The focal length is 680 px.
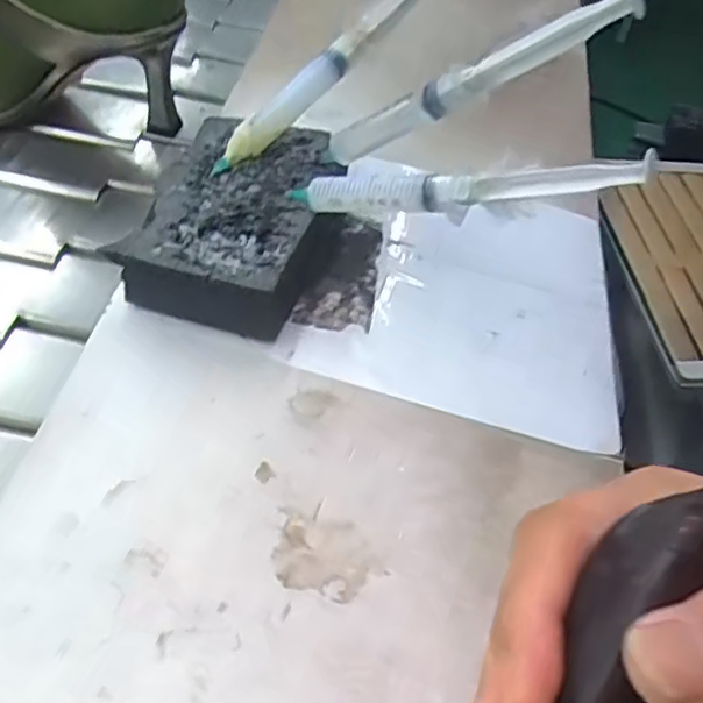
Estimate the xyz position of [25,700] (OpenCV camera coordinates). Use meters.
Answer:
(-0.105, 0.112, 0.218)

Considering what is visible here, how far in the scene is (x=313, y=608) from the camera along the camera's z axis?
248 mm

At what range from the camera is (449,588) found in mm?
257

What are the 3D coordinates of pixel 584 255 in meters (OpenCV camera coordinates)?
(0.128, -0.053, 0.373)

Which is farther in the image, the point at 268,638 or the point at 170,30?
the point at 170,30

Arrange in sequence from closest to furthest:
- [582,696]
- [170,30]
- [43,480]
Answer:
[582,696], [43,480], [170,30]

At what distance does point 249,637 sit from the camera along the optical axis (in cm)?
24.0

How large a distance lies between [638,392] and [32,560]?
836mm

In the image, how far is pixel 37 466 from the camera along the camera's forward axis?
0.899 feet

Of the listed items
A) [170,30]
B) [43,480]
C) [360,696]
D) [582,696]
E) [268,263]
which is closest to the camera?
[582,696]

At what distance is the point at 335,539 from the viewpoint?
0.27m

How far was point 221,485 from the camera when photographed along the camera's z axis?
27.4 cm

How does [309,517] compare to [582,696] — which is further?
[309,517]

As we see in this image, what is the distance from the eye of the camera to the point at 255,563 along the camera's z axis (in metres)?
0.26

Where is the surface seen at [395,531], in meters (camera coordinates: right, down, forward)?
(0.017, 0.071, 0.270)

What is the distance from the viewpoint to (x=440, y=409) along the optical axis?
0.31m

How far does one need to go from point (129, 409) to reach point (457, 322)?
0.534 feet

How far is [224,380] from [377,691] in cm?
14.5

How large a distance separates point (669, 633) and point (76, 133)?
51.3cm

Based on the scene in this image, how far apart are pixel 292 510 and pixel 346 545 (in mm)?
25

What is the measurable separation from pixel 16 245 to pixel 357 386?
0.836ft

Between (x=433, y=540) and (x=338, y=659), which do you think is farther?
(x=433, y=540)

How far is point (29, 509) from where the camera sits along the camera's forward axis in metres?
0.26
